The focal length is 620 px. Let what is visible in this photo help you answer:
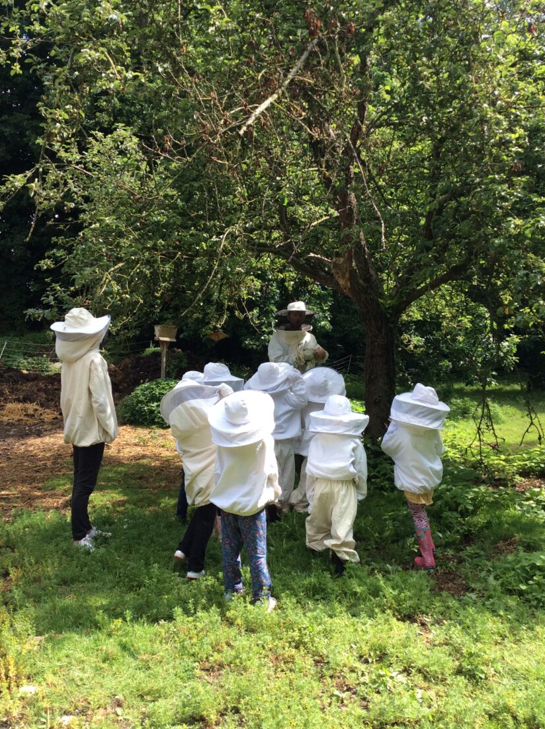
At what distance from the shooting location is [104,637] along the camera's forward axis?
13.3 ft

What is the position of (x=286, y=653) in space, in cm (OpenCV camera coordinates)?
(9, 183, 389)

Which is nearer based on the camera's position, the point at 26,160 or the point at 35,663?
the point at 35,663

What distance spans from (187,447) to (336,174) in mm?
3527

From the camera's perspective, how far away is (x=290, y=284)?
10.4 metres

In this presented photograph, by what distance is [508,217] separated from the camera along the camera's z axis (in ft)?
17.3

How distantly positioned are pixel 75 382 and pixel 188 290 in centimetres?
226

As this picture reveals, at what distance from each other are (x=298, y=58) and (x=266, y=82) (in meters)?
0.41

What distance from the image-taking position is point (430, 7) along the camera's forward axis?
5.78 metres

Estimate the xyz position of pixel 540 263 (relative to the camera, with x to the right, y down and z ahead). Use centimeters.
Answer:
(217, -82, 501)

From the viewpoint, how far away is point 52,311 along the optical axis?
6.33 meters

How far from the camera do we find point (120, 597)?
467 centimetres

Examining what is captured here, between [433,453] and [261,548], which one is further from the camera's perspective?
[433,453]

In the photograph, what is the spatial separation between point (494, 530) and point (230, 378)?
9.89 feet

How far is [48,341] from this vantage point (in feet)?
67.4

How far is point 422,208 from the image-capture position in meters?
6.43

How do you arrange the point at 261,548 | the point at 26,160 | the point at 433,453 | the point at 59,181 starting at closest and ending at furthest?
1. the point at 261,548
2. the point at 433,453
3. the point at 59,181
4. the point at 26,160

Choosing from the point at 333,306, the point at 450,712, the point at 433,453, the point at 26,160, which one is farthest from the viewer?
the point at 26,160

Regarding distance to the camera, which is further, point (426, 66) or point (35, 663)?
point (426, 66)

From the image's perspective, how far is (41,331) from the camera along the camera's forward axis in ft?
74.3

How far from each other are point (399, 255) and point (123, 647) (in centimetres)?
543

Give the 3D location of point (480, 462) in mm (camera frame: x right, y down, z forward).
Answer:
(2638, 1238, 7829)

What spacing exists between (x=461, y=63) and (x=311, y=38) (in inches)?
56.5
